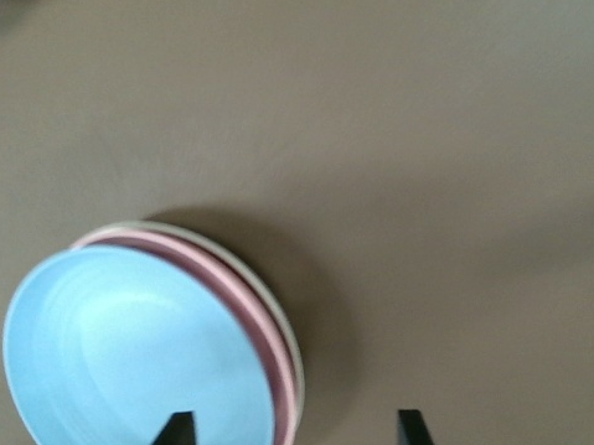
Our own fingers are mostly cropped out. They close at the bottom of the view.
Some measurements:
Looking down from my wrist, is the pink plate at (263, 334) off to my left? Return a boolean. True
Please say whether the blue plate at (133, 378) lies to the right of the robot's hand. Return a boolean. False
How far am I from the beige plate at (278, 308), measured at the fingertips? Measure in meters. Approximately 0.142 meters.
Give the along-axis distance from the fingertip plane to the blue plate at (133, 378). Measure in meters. Approximately 0.160 meters.
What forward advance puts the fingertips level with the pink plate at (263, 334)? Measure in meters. Approximately 0.114 meters.
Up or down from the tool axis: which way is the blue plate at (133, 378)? Down.
